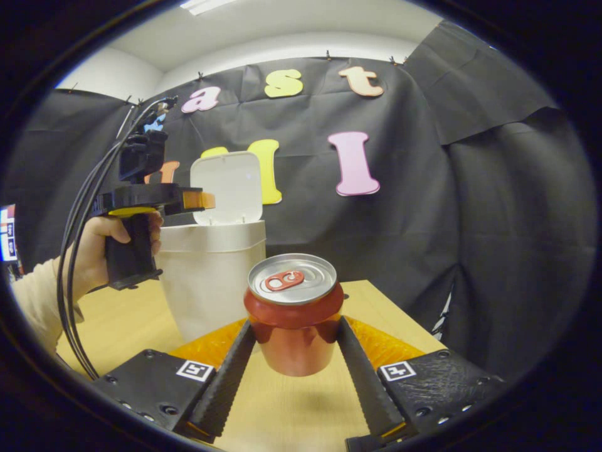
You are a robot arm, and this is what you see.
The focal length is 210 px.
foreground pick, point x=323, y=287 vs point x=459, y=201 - Point x=323, y=287
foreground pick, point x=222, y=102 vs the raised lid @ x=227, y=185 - The raised lid @ x=227, y=185
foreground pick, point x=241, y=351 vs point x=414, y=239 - Point x=241, y=351
